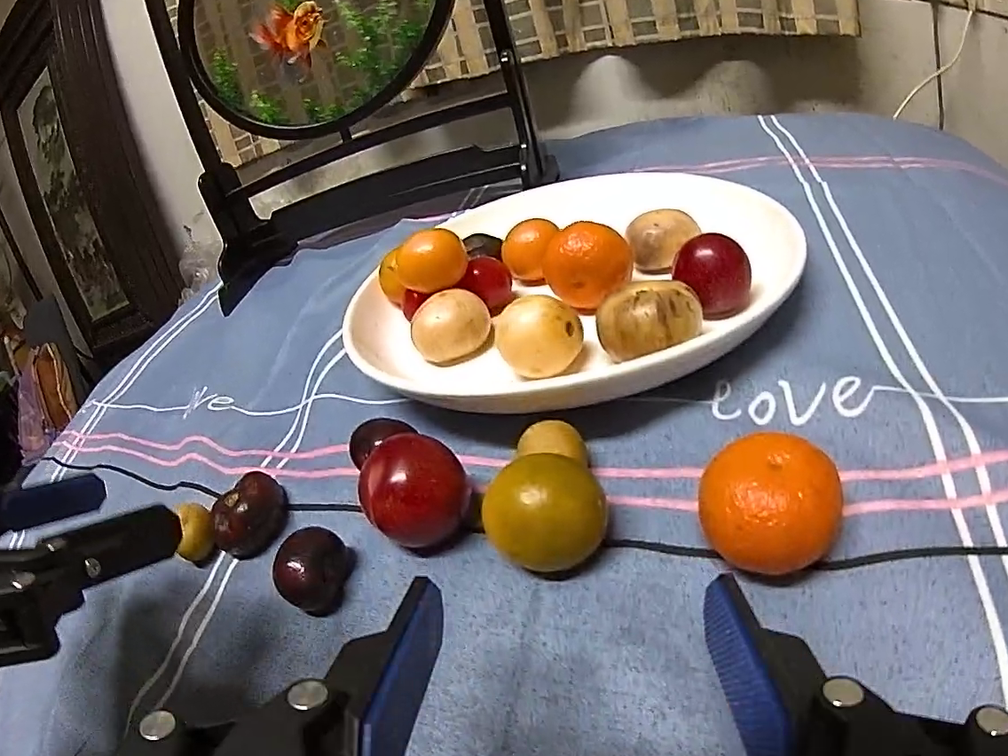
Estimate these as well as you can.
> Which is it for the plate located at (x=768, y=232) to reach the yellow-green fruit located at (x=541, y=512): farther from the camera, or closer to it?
closer
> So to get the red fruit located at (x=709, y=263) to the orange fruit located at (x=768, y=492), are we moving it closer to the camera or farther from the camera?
closer
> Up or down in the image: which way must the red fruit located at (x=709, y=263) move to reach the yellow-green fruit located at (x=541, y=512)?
down
